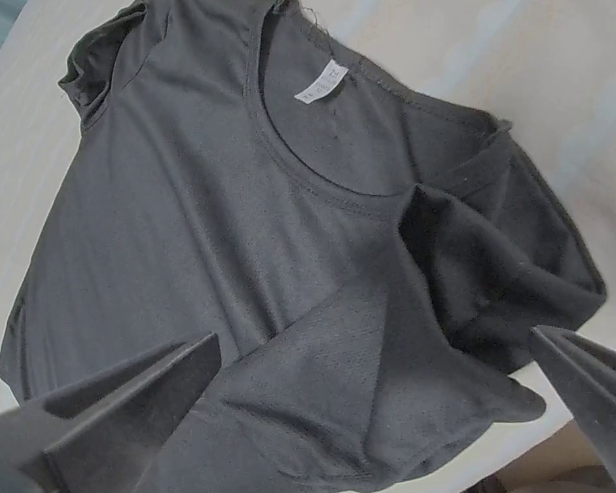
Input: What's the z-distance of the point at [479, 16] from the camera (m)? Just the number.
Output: 0.136
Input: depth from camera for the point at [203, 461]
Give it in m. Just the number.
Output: 0.218
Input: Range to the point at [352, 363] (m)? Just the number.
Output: 0.160
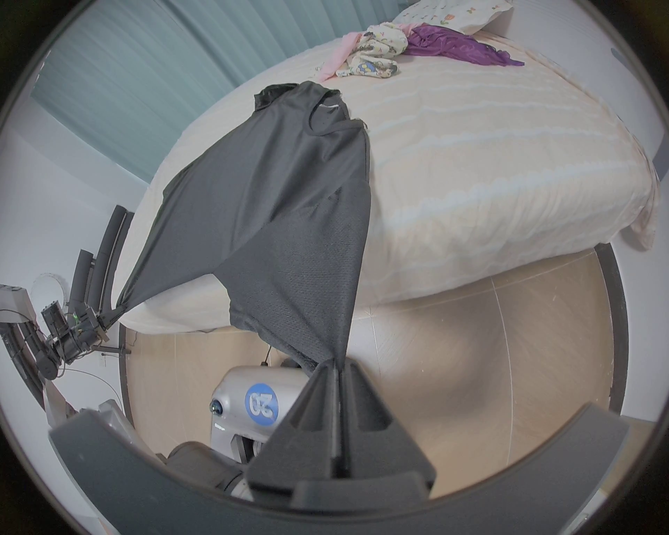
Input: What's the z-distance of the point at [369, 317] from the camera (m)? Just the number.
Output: 0.555
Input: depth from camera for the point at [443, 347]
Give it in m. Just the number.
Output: 0.448
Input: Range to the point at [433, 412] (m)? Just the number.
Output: 0.395
